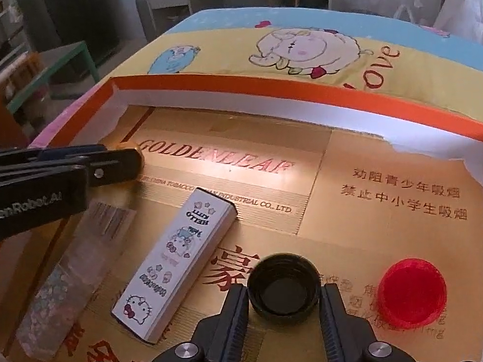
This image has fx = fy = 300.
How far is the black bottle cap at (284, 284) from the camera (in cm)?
12.3
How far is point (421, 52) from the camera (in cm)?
26.6
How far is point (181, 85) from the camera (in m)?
0.20
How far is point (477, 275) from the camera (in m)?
0.13
